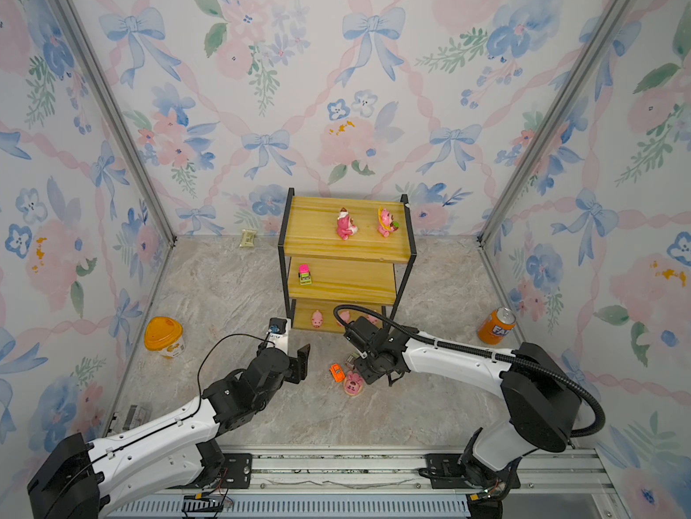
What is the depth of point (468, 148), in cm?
98.4
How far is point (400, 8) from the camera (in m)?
0.736
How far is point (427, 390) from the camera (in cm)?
87.6
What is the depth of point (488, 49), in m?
0.791
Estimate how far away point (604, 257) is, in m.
0.759
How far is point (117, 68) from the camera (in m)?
0.819
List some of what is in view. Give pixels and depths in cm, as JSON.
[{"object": "pink bear cream toy", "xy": [346, 227], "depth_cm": 72.8}, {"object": "pink green toy car", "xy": [304, 273], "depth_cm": 86.7}, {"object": "pink bear sunflower toy", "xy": [386, 224], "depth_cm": 72.3}, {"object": "orange soda can", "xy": [491, 330], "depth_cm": 90.5}, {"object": "orange lid plastic jar", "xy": [163, 335], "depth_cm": 85.1}, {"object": "small green packet", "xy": [247, 241], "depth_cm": 119.8}]
